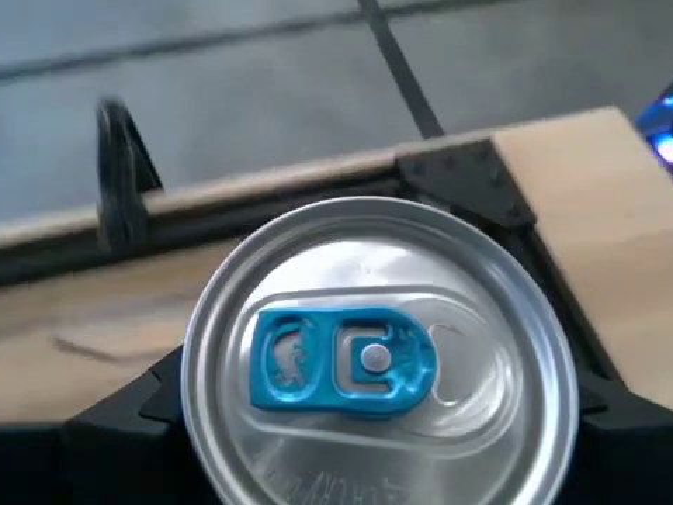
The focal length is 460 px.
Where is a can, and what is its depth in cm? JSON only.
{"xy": [380, 390], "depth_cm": 6.7}
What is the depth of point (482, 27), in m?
1.68
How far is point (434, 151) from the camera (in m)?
0.27
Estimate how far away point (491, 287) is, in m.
0.08
